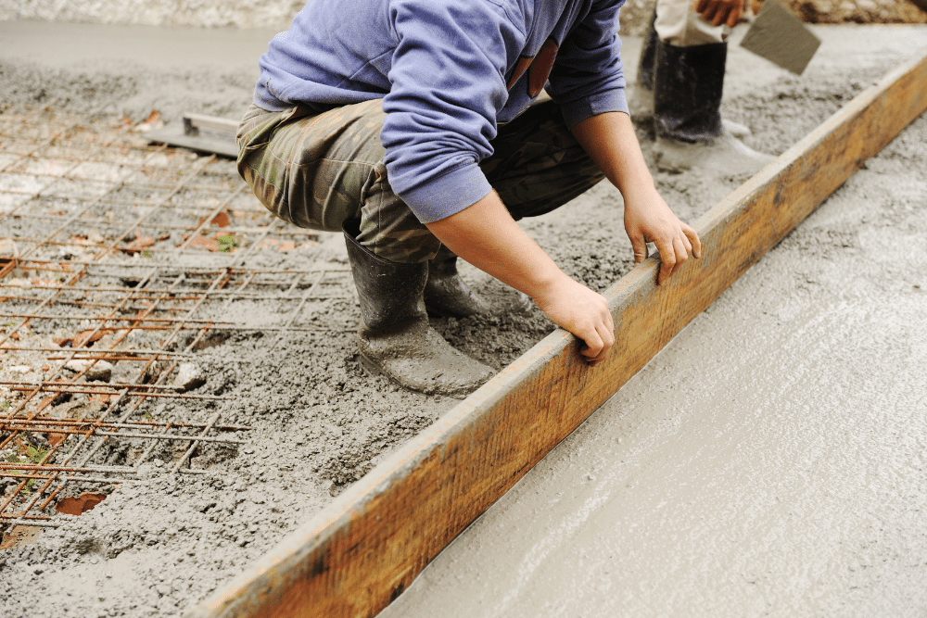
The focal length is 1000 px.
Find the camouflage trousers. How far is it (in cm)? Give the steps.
Pixel: (359, 182)
Edges: (239, 171), (601, 174)
Size in pixels = √((601 − 239)² + (174 − 171)²) = 362 px
True size ≈ 58.6 cm
Distance = focal length × true size ÷ size in pixels = 1000 × 58.6 ÷ 362 = 161.9 cm
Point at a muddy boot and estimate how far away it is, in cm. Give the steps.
Pixel: (405, 326)
Edges: (344, 224), (455, 397)
Size in pixels = √((455 − 344)² + (397 − 224)²) = 206 px
True size ≈ 35.0 cm
Distance = focal length × true size ÷ size in pixels = 1000 × 35.0 ÷ 206 = 169.9 cm
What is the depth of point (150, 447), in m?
1.613
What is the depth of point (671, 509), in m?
1.461
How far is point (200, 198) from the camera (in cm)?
252.3
